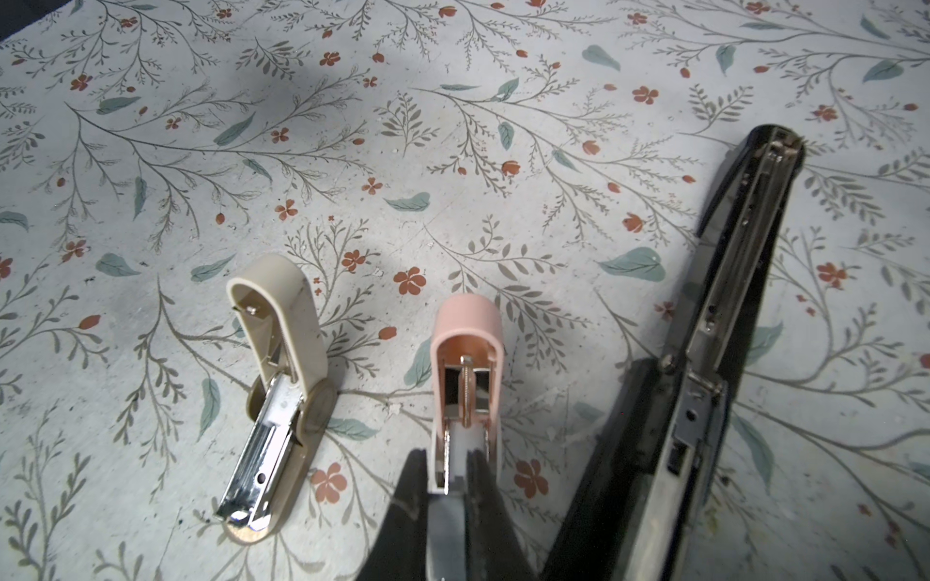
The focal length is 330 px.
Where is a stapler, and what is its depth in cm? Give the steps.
Pixel: (292, 396)
Edge pixels: (273, 532), (285, 258)
Span in pixels = √((285 - 273)² + (532 - 258)²) = 274 px
Real span ≈ 10.7 cm
Depth = focal length · real span / span in pixels = 330 · 10.7 / 274 = 12.9 cm
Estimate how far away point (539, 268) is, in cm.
17.8
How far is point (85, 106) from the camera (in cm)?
25.7
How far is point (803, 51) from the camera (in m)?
0.230
